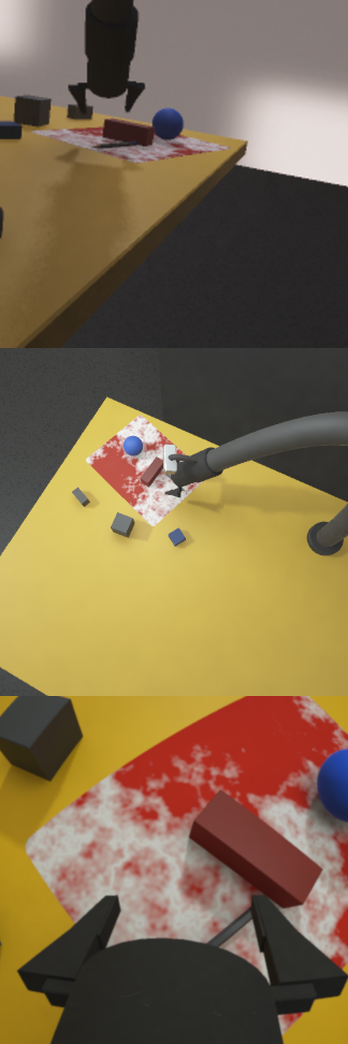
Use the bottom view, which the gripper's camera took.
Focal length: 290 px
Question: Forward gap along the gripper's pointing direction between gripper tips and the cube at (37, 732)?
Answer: 5.7 centimeters

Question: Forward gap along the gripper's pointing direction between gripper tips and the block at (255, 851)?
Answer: 4.0 centimeters

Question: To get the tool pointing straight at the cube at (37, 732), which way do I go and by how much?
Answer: left 9.5 centimeters and up 8.5 centimeters

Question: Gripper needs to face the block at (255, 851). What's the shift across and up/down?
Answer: right 3.8 centimeters and up 0.9 centimeters

